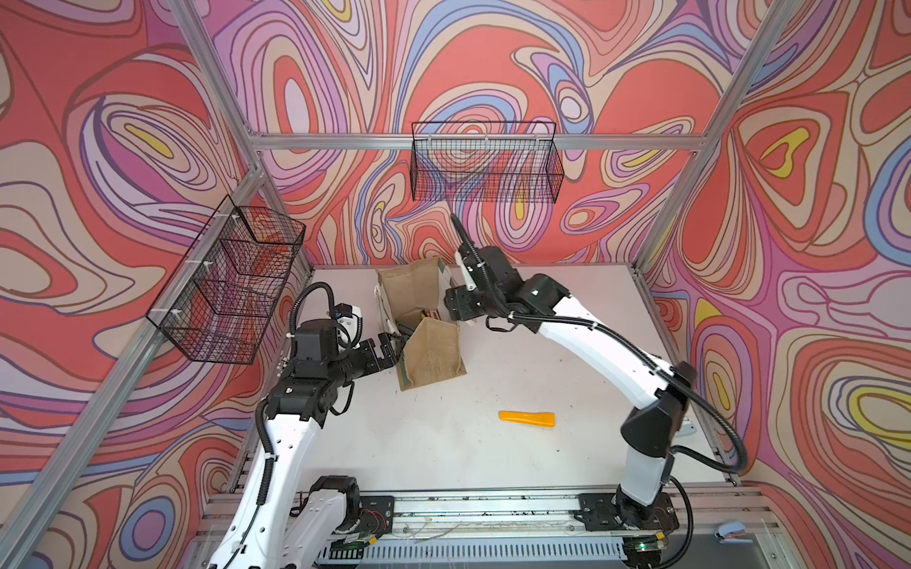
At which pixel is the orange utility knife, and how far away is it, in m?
(533, 418), 0.881 m
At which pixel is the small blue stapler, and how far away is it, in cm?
(735, 530), 72.0 cm
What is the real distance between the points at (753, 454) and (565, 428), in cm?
41.0
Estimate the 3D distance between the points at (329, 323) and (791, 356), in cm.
88.9
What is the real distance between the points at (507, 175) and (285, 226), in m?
0.621
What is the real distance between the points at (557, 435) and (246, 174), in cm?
105.1
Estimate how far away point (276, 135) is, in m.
0.895
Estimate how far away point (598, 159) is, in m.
0.978
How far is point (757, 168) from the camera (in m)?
0.774
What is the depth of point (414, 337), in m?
0.779
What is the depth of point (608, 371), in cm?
49.3
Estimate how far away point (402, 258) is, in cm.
124.6
